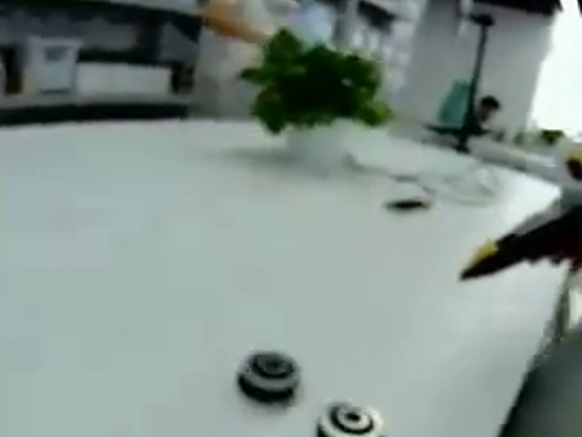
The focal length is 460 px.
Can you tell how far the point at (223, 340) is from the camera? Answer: Depth: 38.2 centimetres.
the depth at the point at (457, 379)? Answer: Close to 36.3 centimetres.
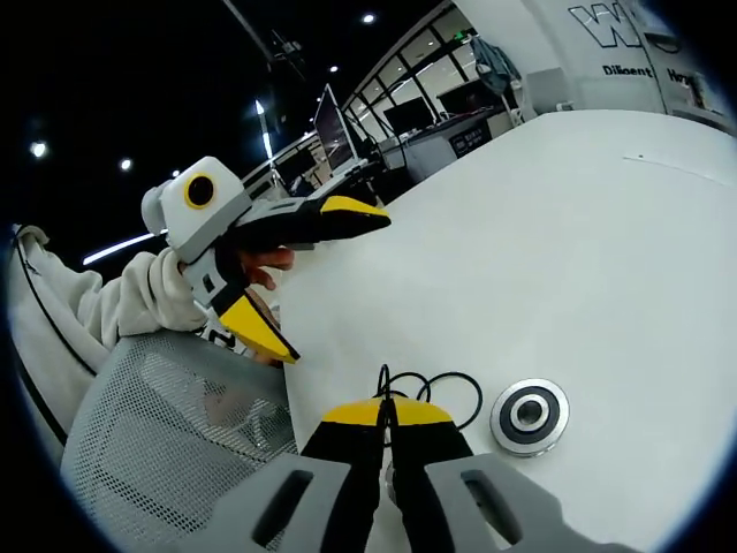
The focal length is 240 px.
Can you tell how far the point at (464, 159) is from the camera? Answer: Depth: 56.2 centimetres.
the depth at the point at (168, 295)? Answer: Close to 17.5 centimetres.
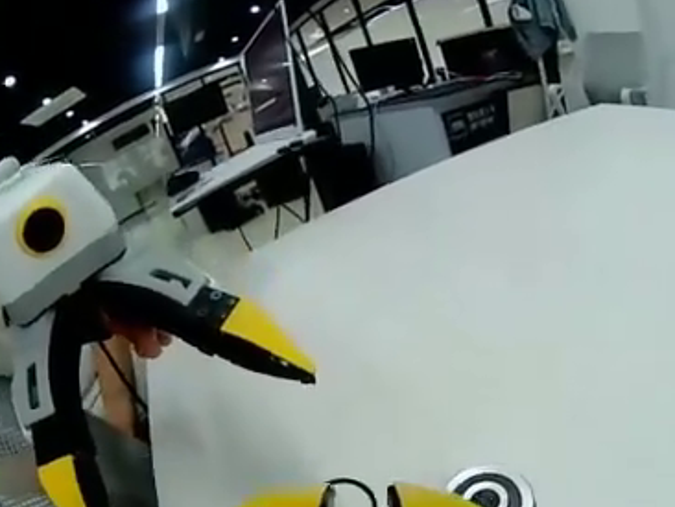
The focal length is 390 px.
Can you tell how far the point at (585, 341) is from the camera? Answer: Depth: 20.8 centimetres.
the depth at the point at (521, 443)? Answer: Close to 16.6 centimetres.
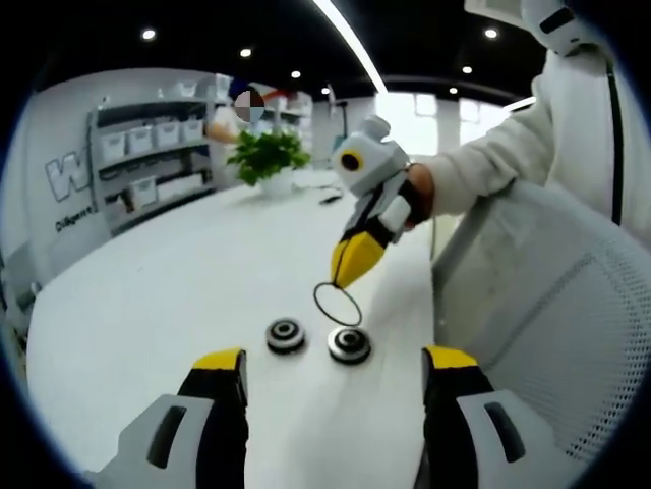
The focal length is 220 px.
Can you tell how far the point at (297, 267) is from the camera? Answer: Depth: 36.8 centimetres.
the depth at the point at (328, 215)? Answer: Close to 62.1 centimetres.
